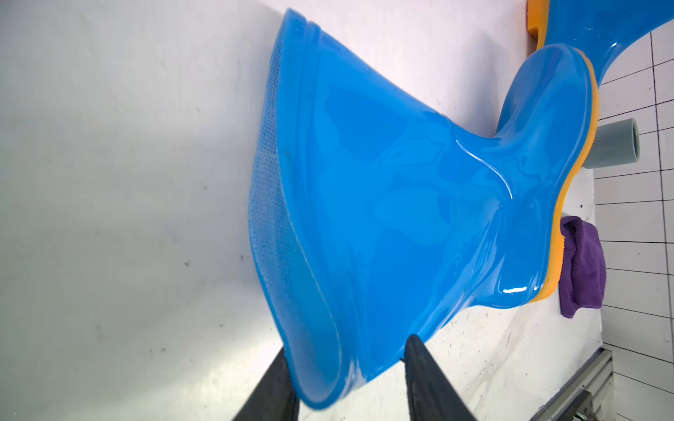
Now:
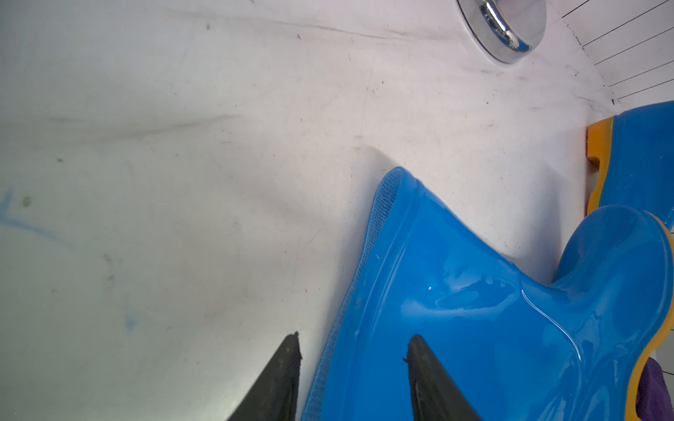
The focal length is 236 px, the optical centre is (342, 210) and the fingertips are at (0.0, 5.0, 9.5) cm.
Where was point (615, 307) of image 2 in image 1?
[544, 143]
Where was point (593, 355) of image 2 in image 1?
[521, 191]
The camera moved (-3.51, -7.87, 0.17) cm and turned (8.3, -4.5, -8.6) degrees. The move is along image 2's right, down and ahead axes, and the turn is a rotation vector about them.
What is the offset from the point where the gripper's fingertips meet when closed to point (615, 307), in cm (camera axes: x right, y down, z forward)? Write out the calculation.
In image 1: (544, 143)
Lens distortion: small, but non-square pixels can throw off triangulation
Depth: about 19.7 cm
Right of the camera: about 22.9 cm
Down from the camera: about 7.6 cm
Offset = (right, down, depth) - fingertips = (22.9, 7.6, 19.7) - (0.0, 5.0, 9.5) = (22.9, 2.6, 10.2) cm
Would the fingertips close on that exact spot? no
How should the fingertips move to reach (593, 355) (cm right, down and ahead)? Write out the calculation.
In image 1: (521, 191)
Lens distortion: small, but non-square pixels can throw off triangulation
Depth: about 19.3 cm
Right of the camera: about 20.5 cm
Down from the camera: about 11.2 cm
Offset = (right, down, depth) - fingertips = (20.5, 11.2, 19.3) - (0.0, 5.0, 9.5) = (20.5, 6.2, 9.8) cm
Would the fingertips close on that exact spot? no
